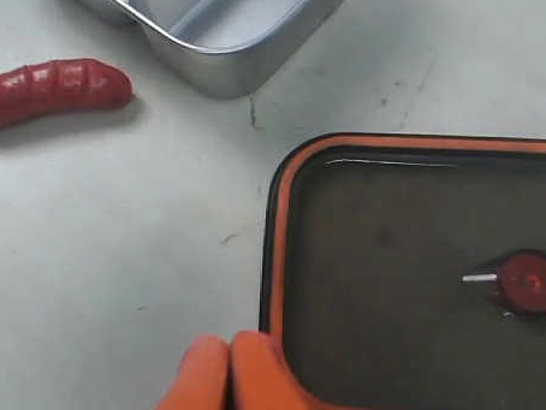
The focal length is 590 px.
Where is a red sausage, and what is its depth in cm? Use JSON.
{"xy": [53, 87], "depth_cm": 32.2}
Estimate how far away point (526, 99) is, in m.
0.330
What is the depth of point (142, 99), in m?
0.347
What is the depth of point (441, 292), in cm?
29.6
